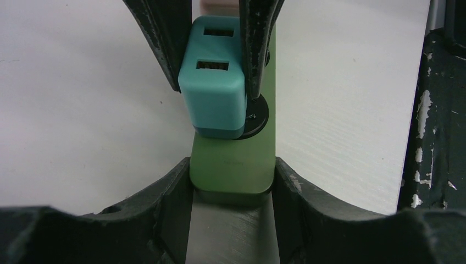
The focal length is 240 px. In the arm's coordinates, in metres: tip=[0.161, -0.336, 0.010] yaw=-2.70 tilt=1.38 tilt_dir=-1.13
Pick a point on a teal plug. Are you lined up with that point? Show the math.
Teal plug: at (211, 76)
Spot straight below the gripper: (233, 162)
Error right in the image: about -0.009 m
Error up in the image: about 0.005 m
Image right, in the arm's axes = (cos(yaw), sin(yaw)) = (cos(-2.70), sin(-2.70)) = (-0.904, -0.427)
Image up, in the arm's axes = (-sin(yaw), cos(yaw)) = (0.427, -0.904)
Move = error right * image right + error up * image up = -0.009 * (-0.904, -0.427) + 0.005 * (0.427, -0.904) = (0.010, -0.001) m
New position = tip + move = (0.161, -0.336) + (0.010, -0.001) = (0.171, -0.337) m
Length of the move = sqrt(0.010^2 + (-0.001)^2) = 0.010 m
Lined up (within 0.02 m)? 0.010 < 0.02, so yes
